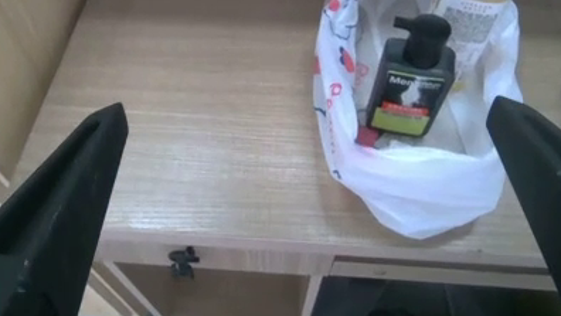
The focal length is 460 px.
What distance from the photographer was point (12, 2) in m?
0.445

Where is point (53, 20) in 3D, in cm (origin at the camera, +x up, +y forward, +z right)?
(15.4, 51.9, -25.7)

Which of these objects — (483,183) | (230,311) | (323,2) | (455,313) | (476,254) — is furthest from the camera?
(455,313)

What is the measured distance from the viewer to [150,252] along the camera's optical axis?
19.42 inches

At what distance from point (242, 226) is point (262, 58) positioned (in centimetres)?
20.0

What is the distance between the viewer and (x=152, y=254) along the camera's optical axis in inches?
19.58

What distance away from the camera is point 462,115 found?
49.0 cm

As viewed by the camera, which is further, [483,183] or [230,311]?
[230,311]

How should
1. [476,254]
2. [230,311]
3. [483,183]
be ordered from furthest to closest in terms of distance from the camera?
[230,311] → [476,254] → [483,183]

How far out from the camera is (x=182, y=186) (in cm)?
44.1

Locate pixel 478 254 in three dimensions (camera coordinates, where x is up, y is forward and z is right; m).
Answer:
(-0.083, 0.425, 0.170)

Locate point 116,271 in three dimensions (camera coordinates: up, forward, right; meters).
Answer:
(-0.154, 0.645, -0.224)

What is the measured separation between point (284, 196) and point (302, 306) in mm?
400

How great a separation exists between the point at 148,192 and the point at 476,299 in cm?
90.4

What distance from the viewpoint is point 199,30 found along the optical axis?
1.794 ft

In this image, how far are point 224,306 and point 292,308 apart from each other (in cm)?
13.6

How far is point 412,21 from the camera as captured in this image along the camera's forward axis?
375 millimetres

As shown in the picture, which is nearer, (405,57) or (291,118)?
(405,57)

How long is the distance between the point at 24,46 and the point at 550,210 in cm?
50.6

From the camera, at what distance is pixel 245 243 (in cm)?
42.5

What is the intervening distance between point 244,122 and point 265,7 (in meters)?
0.174

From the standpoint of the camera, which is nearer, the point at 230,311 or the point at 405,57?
the point at 405,57

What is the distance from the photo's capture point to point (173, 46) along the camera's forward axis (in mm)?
533
